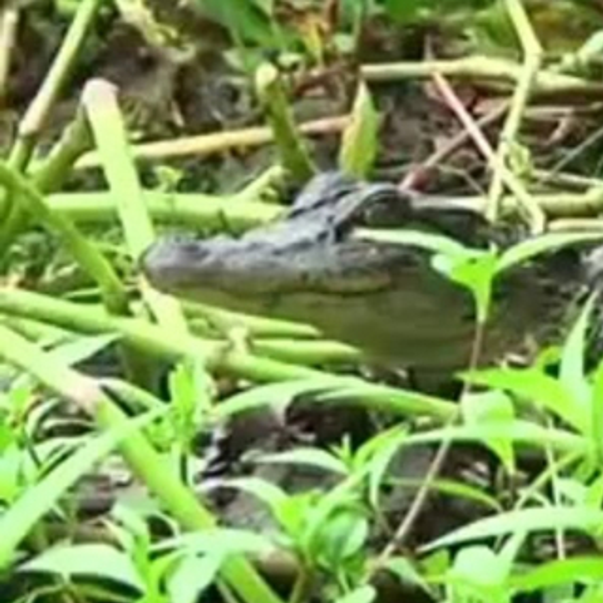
What's the actual width across the green stalk at 127,193, in meters? Answer: 0.02
Could you check which is nearer to the camera, the broad green leaf at 537,524 or the green stalk at 127,193? Answer: broad green leaf
